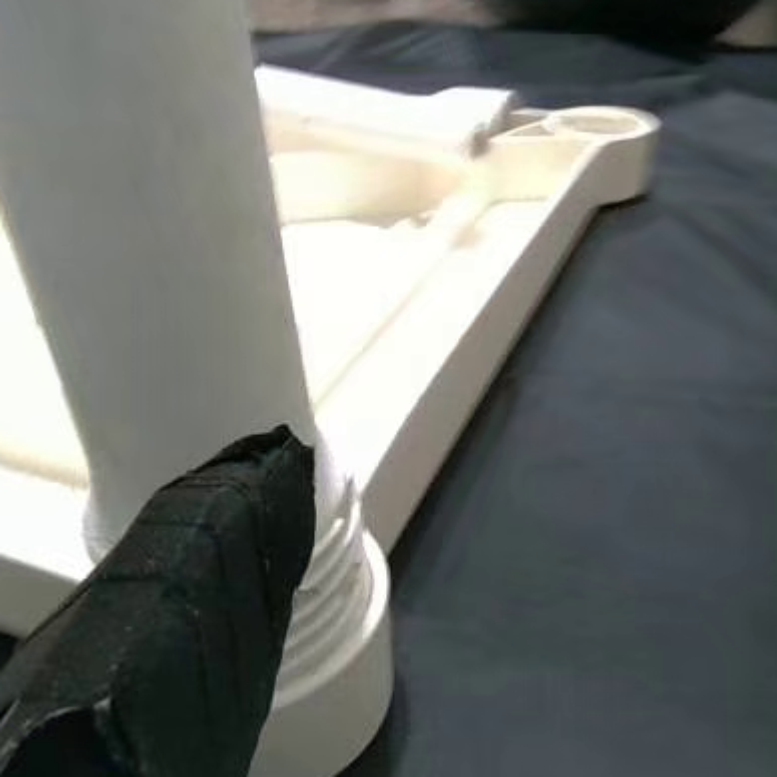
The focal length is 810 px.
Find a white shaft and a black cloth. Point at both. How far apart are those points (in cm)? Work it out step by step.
White shaft: pixel (95, 41), depth: about 8.6 cm
Black cloth: pixel (651, 677), depth: about 17.4 cm
Offset in the image plane: about 12.6 cm
Depth offset = 17.4 - 8.6 = 8.8 cm
Straight-line distance = sqrt(offset in the image plane^2 + depth offset^2) = sqrt(12.6^2 + 8.8^2) = 15.4 cm
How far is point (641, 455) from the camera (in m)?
0.236
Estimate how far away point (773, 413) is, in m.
0.254
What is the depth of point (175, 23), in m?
0.091
